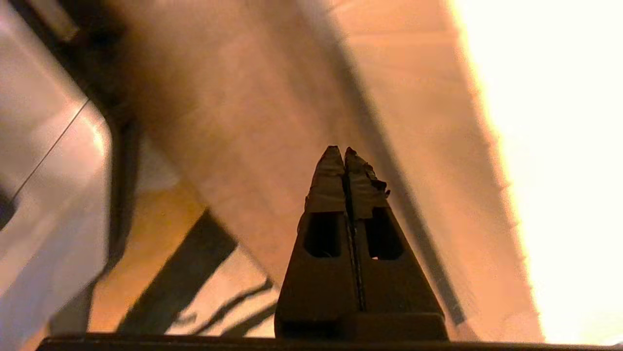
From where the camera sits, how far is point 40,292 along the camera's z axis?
0.987 feet

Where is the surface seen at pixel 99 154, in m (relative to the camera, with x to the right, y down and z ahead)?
(-0.185, -0.020, 0.267)

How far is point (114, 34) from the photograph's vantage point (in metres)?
0.464

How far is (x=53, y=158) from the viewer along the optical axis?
259 millimetres

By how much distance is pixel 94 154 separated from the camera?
266mm

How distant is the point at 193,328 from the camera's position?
65.3cm

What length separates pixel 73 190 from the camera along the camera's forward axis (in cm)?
26.9

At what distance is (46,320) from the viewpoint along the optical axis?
0.320 metres

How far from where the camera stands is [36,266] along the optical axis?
11.31 inches

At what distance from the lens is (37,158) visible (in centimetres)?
25.7
